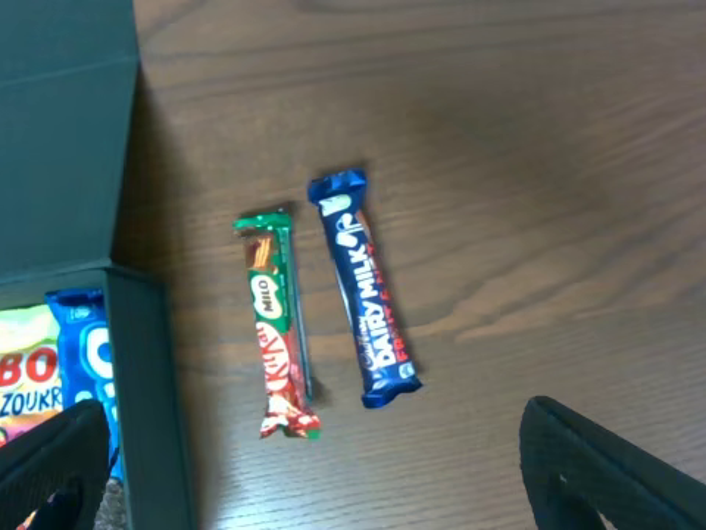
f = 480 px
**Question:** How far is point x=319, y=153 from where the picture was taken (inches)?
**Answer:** about 12.9 in

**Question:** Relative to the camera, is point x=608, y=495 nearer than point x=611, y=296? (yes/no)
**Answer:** yes

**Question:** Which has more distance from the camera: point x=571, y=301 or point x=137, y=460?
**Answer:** point x=571, y=301

